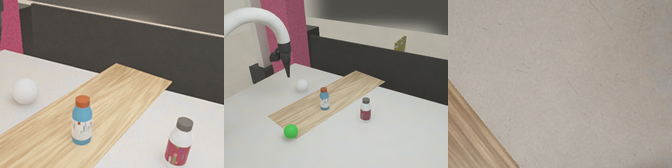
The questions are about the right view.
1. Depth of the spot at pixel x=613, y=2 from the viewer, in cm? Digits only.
23.1
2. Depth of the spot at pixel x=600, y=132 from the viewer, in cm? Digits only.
22.0
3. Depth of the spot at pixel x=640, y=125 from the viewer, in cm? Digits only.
22.2
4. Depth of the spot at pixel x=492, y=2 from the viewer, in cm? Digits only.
22.9
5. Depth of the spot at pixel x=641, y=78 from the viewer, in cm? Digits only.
22.5
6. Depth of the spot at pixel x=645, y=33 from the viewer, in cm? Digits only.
22.9
